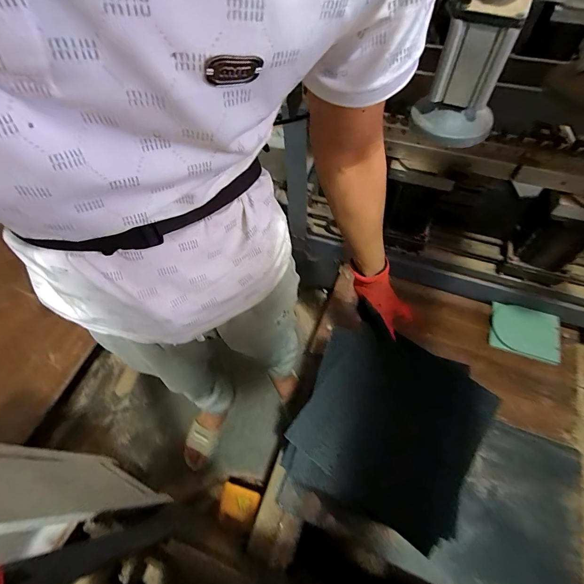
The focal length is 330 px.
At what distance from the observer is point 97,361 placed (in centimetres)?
134.5

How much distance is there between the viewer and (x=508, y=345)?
943 millimetres

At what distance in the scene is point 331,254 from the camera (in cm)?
109.2

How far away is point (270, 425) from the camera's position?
3.900 feet

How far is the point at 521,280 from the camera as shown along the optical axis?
89.5 cm

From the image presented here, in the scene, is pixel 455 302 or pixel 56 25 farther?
pixel 455 302

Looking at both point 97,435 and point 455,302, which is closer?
point 455,302

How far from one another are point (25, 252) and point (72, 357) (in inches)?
44.41

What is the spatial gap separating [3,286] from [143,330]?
4.673 feet

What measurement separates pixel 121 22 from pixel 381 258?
0.46m

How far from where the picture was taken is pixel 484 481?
2.595 ft

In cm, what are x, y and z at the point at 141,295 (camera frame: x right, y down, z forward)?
(-15.6, 0.3, 34.8)

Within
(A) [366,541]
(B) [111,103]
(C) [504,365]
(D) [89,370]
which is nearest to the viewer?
(B) [111,103]

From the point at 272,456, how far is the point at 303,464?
2.017 feet

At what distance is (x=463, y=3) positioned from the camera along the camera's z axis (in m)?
0.31

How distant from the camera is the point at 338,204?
45.3 centimetres

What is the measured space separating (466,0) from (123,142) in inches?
13.36

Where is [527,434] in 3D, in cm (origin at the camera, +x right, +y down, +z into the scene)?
(59.2, 35.7, 84.8)

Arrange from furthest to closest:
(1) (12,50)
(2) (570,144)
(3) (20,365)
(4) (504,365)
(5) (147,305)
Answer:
(3) (20,365)
(4) (504,365)
(2) (570,144)
(5) (147,305)
(1) (12,50)

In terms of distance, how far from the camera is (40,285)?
424 millimetres

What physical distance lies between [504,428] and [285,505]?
1.899 ft

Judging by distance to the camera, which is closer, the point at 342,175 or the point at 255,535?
the point at 342,175

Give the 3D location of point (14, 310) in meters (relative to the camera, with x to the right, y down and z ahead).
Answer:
(-1.095, 0.071, 1.334)
